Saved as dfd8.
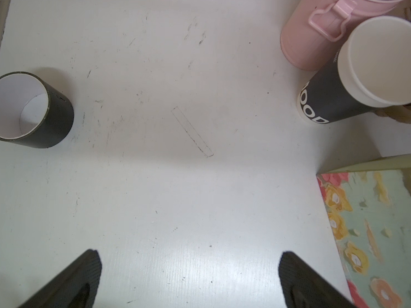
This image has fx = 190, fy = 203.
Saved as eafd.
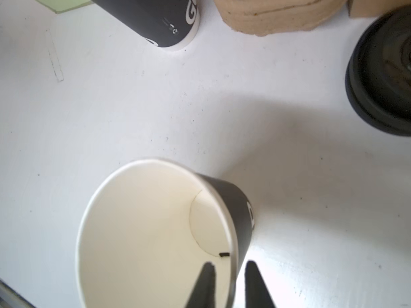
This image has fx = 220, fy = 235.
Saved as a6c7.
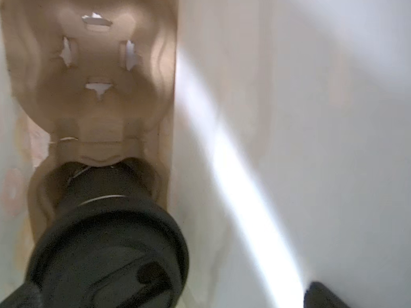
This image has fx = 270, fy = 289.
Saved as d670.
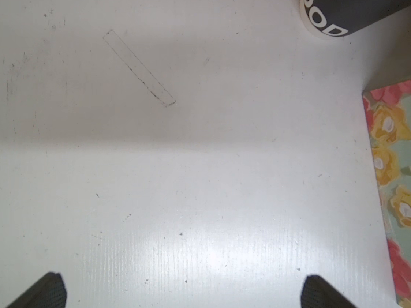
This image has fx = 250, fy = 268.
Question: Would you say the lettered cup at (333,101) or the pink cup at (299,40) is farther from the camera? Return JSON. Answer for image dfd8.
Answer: {"result": "pink cup"}

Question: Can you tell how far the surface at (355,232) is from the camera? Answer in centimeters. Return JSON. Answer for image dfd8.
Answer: {"result_cm": 24.6}

